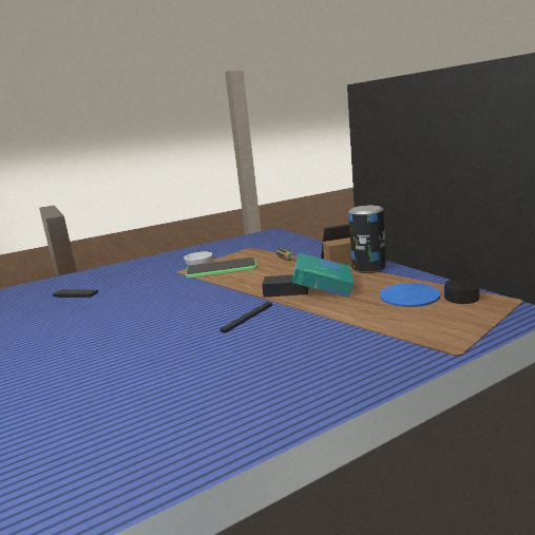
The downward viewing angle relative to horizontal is 17 degrees.
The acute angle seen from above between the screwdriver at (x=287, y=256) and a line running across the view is 63 degrees.
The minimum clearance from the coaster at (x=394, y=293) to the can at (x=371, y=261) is 0.082 metres.
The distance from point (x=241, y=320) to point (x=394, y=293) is 0.258 metres.
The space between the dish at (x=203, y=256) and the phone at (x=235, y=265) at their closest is 0.014 metres.
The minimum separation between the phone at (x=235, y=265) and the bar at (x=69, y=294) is 0.175 metres.
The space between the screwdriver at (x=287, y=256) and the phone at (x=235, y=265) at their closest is 0.050 metres.
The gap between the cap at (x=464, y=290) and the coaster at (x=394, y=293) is 0.007 metres.
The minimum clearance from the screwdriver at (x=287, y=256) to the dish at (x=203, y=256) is 0.152 metres.
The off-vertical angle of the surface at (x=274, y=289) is 1 degree.
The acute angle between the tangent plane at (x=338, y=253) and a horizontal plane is 90 degrees.
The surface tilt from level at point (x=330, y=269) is 19 degrees.
